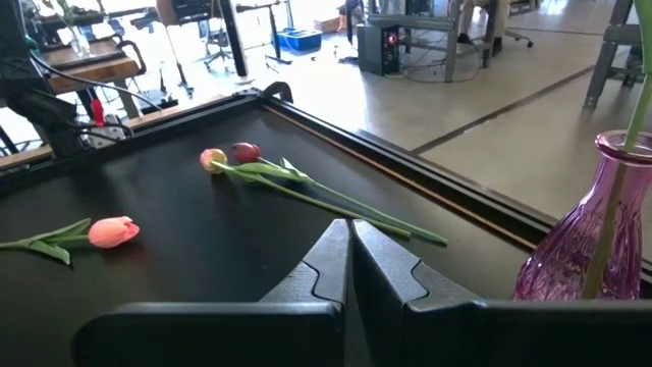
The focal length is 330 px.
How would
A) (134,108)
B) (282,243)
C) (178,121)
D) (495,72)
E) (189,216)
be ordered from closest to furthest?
(282,243) < (189,216) < (178,121) < (134,108) < (495,72)

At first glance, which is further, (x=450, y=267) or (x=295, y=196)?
(x=295, y=196)

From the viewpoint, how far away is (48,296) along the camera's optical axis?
1.065 feet

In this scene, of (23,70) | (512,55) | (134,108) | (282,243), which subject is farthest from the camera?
(512,55)

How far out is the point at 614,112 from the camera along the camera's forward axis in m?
2.192

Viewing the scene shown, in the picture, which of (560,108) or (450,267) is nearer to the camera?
(450,267)

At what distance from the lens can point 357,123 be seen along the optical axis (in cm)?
256.9

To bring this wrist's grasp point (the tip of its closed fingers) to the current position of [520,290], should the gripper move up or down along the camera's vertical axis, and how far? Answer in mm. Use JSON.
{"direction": "down", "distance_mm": 64}

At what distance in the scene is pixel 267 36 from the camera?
4618 mm

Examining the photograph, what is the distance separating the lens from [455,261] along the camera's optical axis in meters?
0.303

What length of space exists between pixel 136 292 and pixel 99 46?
2.024 meters

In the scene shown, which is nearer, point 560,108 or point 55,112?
point 55,112

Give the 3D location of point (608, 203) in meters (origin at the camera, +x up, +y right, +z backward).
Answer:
(-0.013, 0.161, -0.185)

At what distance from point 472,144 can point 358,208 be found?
1.947 m

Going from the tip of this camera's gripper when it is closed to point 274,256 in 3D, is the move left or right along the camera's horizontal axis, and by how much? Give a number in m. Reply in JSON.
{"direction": "left", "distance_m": 0.061}

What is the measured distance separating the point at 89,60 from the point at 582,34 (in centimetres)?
480.3

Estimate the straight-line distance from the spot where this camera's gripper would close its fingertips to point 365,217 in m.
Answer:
0.267

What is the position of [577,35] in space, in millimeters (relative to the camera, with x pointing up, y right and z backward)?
(1672, 2926, -3779)

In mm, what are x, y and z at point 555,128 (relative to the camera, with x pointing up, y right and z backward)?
(329, 1497, -2116)

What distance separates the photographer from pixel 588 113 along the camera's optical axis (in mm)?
2224

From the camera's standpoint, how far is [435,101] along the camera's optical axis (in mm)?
2732

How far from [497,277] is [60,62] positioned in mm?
1878

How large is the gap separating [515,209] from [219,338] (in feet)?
1.168

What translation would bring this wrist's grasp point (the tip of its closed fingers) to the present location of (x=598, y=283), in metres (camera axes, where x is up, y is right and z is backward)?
(-0.044, 0.154, -0.087)

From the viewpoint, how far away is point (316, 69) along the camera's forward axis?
12.969 ft

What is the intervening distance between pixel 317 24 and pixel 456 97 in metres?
3.091

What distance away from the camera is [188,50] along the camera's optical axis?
401.2cm
